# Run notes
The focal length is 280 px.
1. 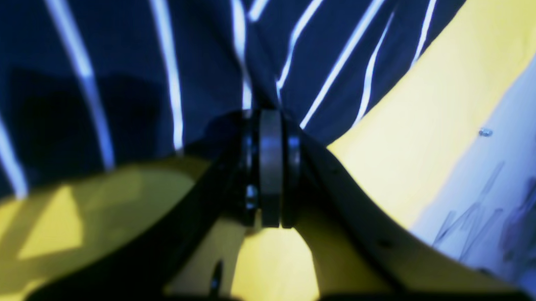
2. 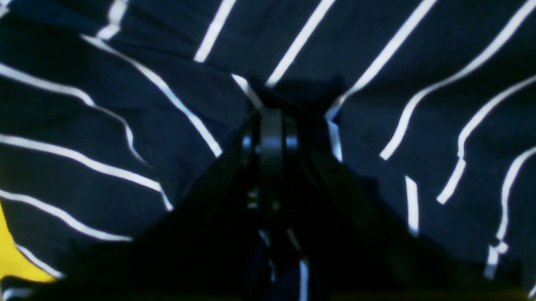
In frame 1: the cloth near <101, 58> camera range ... 9.8cm
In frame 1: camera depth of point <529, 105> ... 43.1cm
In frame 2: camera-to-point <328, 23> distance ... 10.1cm
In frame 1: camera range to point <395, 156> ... 24.1cm
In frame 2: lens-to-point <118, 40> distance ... 10.6cm
